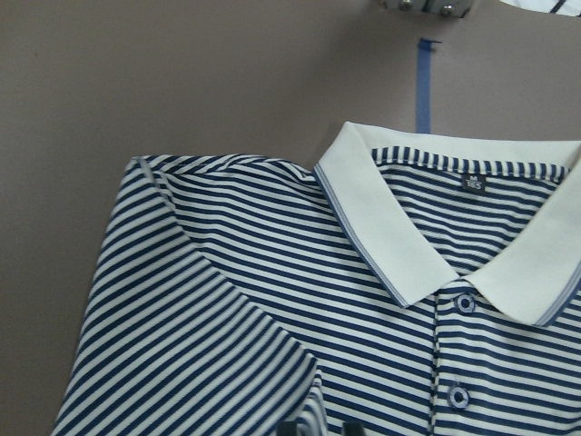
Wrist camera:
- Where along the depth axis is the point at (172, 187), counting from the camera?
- 0.25 meters.
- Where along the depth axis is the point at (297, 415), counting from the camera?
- 0.20 meters.
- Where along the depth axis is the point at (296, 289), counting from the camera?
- 0.23 meters.
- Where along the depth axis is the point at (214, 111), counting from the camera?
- 0.29 meters.
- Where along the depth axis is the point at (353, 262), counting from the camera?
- 0.24 meters.
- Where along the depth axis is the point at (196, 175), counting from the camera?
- 0.26 meters.
